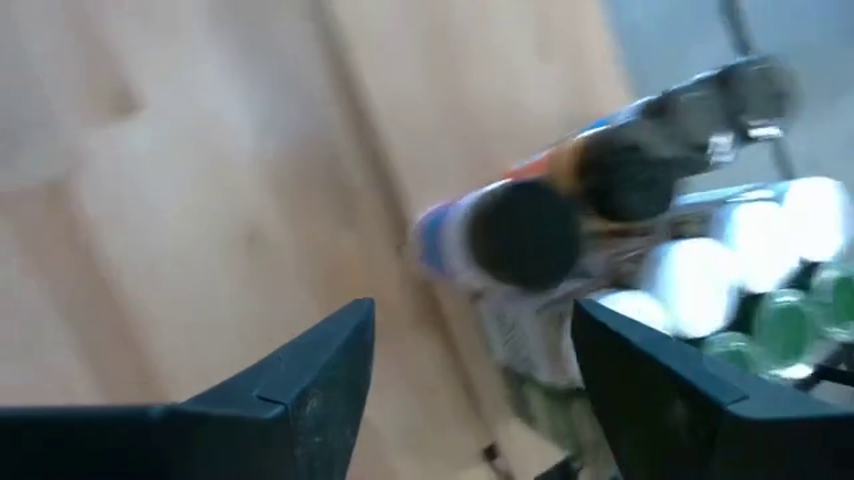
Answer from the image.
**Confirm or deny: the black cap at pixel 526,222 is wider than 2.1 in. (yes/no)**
No.

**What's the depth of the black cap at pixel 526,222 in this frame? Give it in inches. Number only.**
6.3

